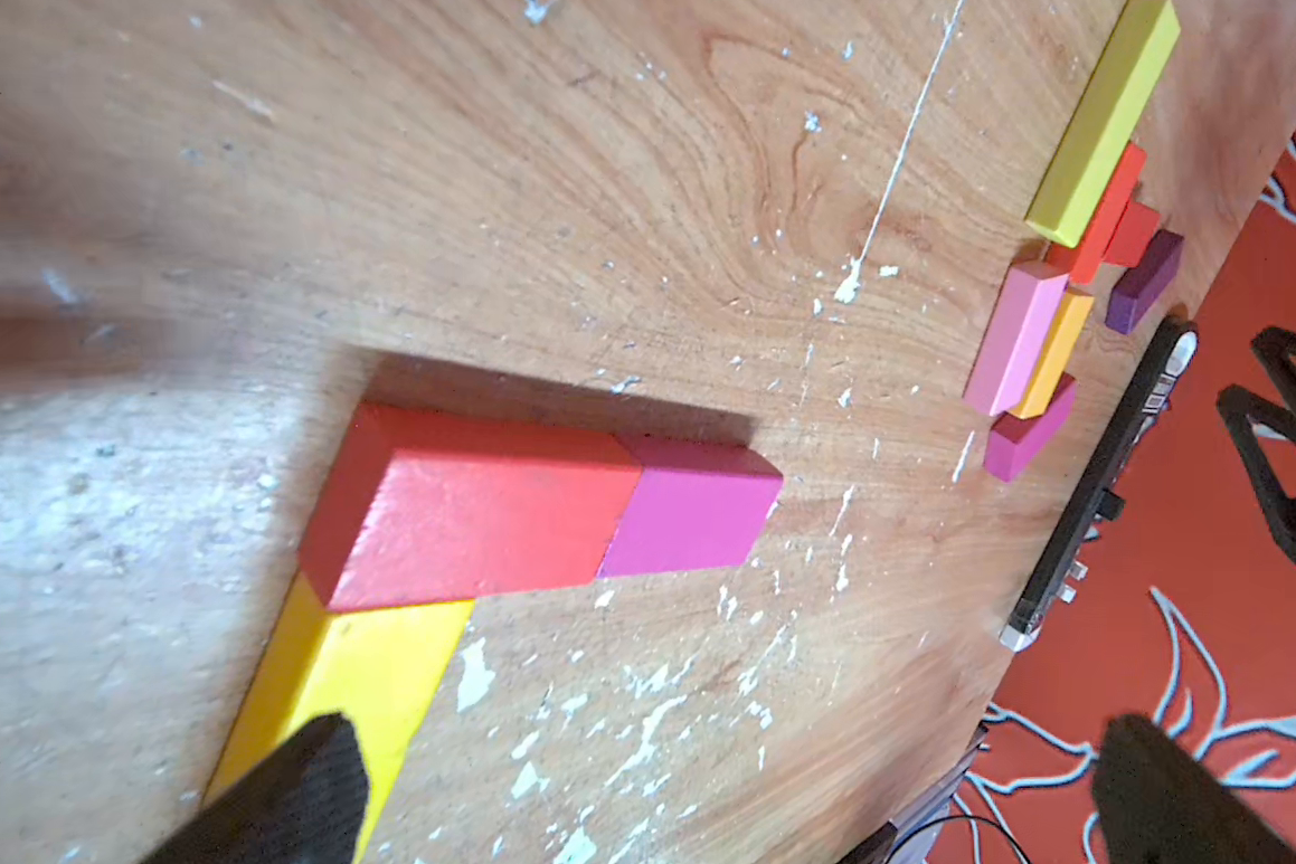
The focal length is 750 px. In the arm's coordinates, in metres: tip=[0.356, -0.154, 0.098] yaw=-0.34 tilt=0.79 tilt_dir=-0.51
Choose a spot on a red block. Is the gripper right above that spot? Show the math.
Red block: pixel (462, 508)
Spot straight below the gripper: (467, 480)
Gap right in the picture ≈ -0.001 m
Gap up in the picture ≈ -0.005 m
Picture right, in the arm's axes = (cos(yaw), sin(yaw)) = (cos(-0.34), sin(-0.34)) = (0.943, -0.333)
Picture up, in the arm's axes = (-sin(yaw), cos(yaw)) = (0.333, 0.943)
Move = gap right · picture right + gap up · picture up = -0.001 · (0.943, -0.333) + (-0.005) · (0.333, 0.943) = (-0.003, -0.004) m
Goal = tip + move = (0.356, -0.154) + (-0.003, -0.004) = (0.353, -0.158) m
Length of the move = √((-0.003)² + (-0.004)²) = 0.005 m
Lined up (within 0.02 m)? 0.005 < 0.02, so yes
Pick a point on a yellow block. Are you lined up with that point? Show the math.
Yellow block: pixel (1148, 28)
Spot straight below the gripper: (467, 480)
Gap right in the picture ≈ 0.280 m
Gap up in the picture ≈ 0.025 m
Picture right, in the arm's axes = (cos(yaw), sin(yaw)) = (cos(-0.34), sin(-0.34)) = (0.943, -0.333)
Picture up, in the arm's axes = (-sin(yaw), cos(yaw)) = (0.333, 0.943)
Move = gap right · picture right + gap up · picture up = 0.280 · (0.943, -0.333) + 0.025 · (0.333, 0.943) = (0.272, -0.070) m
Goal = tip + move = (0.356, -0.154) + (0.272, -0.070) = (0.628, -0.224) m
Length of the move = √(0.272² + (-0.070)²) = 0.281 m
Lined up (within 0.02 m)? 0.281 ≥ 0.02, so no
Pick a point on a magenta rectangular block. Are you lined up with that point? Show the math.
Magenta rectangular block: pixel (1037, 284)
Spot straight below the gripper: (467, 480)
Gap right in the picture ≈ 0.234 m
Gap up in the picture ≈ -0.059 m (as if seen from straight overhead; perspective puts the point's pixel above the landing spot)
Picture right, in the arm's axes = (cos(yaw), sin(yaw)) = (cos(-0.34), sin(-0.34)) = (0.943, -0.333)
Picture up, in the arm's axes = (-sin(yaw), cos(yaw)) = (0.333, 0.943)
Move = gap right · picture right + gap up · picture up = 0.234 · (0.943, -0.333) + (-0.059) · (0.333, 0.943) = (0.201, -0.134) m
Goal = tip + move = (0.356, -0.154) + (0.201, -0.134) = (0.557, -0.288) m
Length of the move = √(0.201² + (-0.134)²) = 0.242 m
Lined up (within 0.02 m)? 0.242 ≥ 0.02, so no
